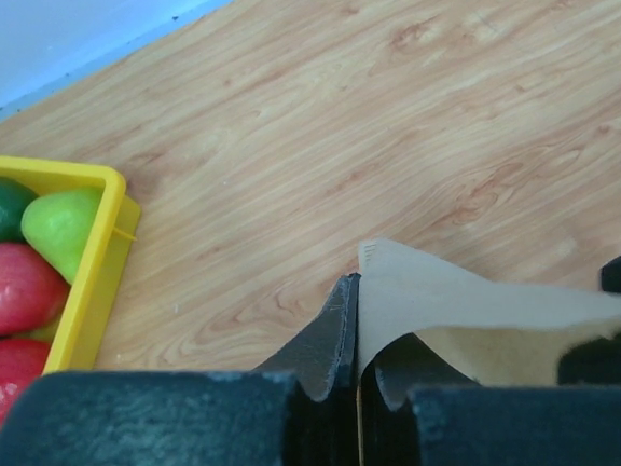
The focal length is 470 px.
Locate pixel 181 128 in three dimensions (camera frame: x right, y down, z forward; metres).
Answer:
(-0.130, -0.106, 0.491)

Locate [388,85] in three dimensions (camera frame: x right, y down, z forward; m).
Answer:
(0.077, -0.145, 0.451)

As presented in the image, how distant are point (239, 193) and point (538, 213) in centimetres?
27.2

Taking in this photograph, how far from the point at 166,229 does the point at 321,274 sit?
159 millimetres

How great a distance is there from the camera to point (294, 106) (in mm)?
469

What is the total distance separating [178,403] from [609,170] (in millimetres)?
440

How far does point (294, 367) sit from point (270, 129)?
409mm

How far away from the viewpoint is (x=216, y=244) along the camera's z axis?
0.44 m

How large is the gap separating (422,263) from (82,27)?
1.704 ft

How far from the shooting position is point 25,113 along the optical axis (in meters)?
0.55

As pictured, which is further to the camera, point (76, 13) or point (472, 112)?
point (76, 13)

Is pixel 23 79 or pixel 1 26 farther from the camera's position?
pixel 23 79

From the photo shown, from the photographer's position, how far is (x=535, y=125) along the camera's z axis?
40.4 centimetres

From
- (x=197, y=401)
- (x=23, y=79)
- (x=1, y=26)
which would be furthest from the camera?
(x=23, y=79)

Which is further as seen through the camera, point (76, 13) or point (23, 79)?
point (23, 79)

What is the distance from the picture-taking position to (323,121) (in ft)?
1.50

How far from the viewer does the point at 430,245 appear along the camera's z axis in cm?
39.6

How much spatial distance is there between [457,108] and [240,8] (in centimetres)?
26.9

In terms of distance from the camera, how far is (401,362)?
7.9 centimetres

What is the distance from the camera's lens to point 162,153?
488 millimetres

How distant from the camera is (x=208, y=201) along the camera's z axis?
0.46 meters

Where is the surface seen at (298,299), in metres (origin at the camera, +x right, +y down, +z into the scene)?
(-0.010, 0.057, 0.410)

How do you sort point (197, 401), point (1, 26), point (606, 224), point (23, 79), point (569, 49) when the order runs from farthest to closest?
point (23, 79), point (1, 26), point (569, 49), point (606, 224), point (197, 401)
